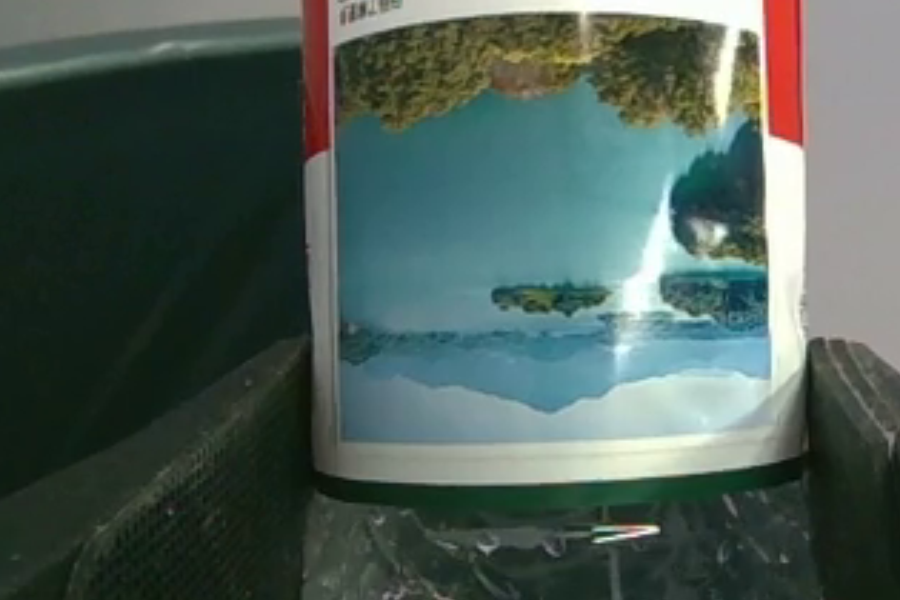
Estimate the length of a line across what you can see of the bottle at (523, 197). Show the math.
Real size ~ 5.3 cm
Opposite edges: (306, 199), (801, 195)
Apparent size = sqrt((801 - 306)**2 + (199 - 195)**2) = 495 px
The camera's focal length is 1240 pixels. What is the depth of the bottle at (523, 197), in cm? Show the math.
Distance = focal length * real size / apparent size = 1240 * 5.3 / 495 = 13.3 cm
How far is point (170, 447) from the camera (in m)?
0.106
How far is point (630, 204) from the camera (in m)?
0.122
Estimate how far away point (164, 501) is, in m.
0.097
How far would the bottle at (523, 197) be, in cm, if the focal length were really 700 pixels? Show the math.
Distance = focal length * real size / apparent size = 700 * 5.3 / 495 = 7.5 cm
